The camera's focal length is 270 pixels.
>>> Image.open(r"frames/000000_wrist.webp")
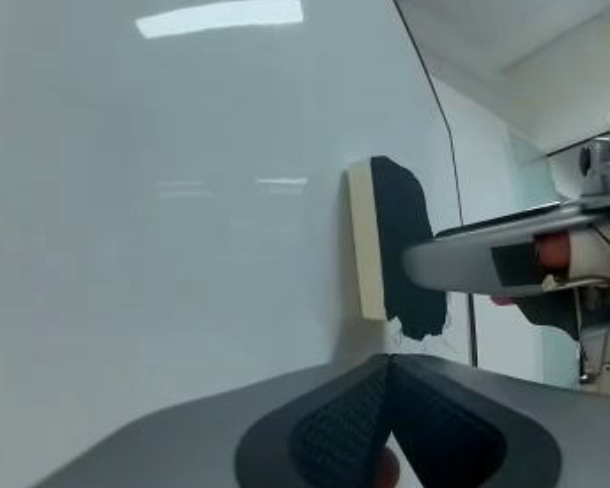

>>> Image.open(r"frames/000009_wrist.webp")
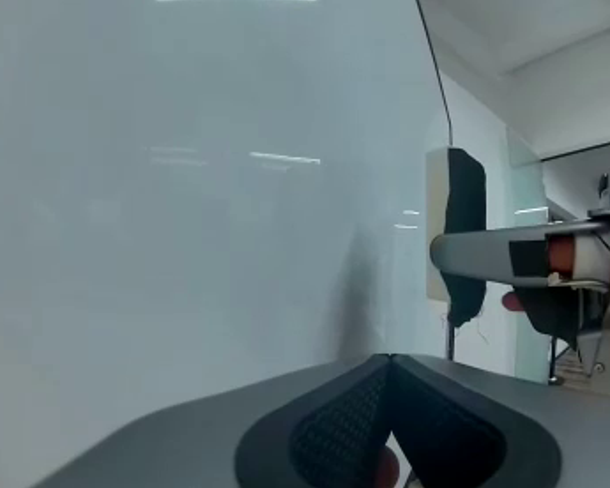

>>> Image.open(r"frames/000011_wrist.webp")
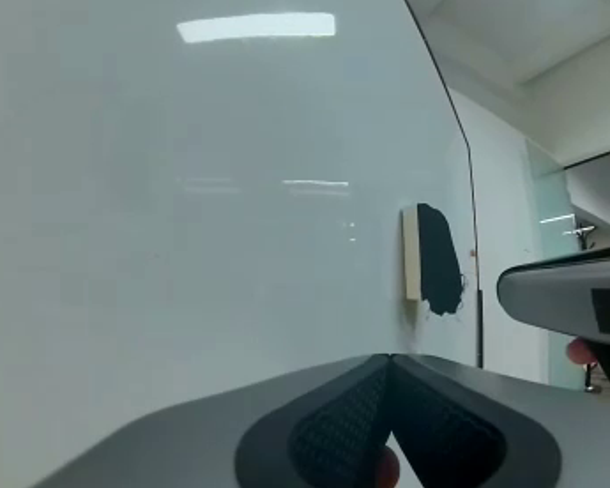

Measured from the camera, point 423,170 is 15.1 inches away.
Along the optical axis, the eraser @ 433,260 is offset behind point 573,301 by 7.8 inches.
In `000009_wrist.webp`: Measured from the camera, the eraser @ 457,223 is 6.2 inches away.
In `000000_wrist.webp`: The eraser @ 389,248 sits 6.7 inches from the camera.
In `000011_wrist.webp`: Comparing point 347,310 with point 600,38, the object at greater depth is point 600,38.
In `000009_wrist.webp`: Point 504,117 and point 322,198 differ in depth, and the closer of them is point 322,198.
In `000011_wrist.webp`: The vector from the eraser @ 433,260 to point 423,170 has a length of 7.2 inches.
